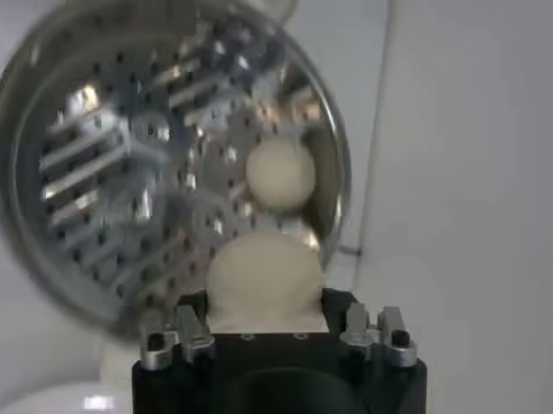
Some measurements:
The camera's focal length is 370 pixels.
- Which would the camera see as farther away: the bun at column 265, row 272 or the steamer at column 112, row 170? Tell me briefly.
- The steamer is farther.
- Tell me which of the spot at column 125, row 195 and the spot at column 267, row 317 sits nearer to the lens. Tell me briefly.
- The spot at column 267, row 317 is closer to the camera.
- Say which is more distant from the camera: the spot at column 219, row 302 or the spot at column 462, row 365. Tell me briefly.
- I think the spot at column 462, row 365.
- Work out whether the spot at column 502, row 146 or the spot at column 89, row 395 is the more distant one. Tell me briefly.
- The spot at column 502, row 146 lies farther out.
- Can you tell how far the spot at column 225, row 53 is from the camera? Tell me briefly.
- 37.7 centimeters.
